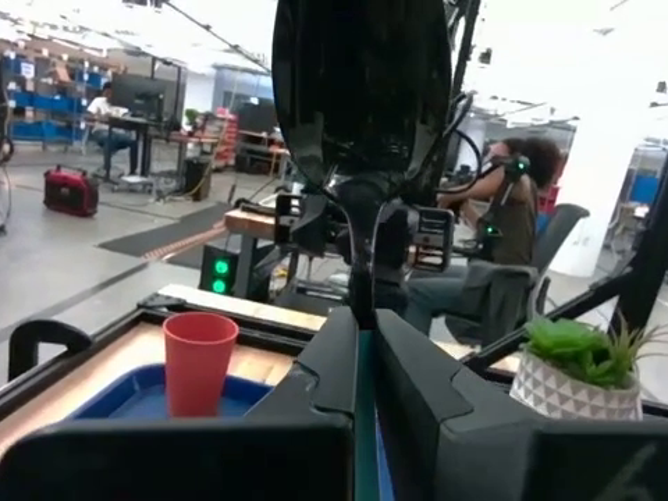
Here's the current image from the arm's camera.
what is distance of the spot at pixel x=496, y=35 to the camera
About 4437 millimeters.
Guess how far the spot at pixel x=592, y=248 is from the lens.
Maybe 4449 millimeters.
Say the depth of the spot at pixel x=152, y=306.
I'd estimate 736 millimeters.
Depth-wise, which is further back, the spot at pixel x=17, y=401 or the spot at pixel x=251, y=440?
The spot at pixel x=17, y=401 sits farther back.
Does the spot at pixel x=350, y=181 appear closer to the camera than the spot at pixel x=11, y=352 in this picture? Write 1 for yes and 0 for no.
1
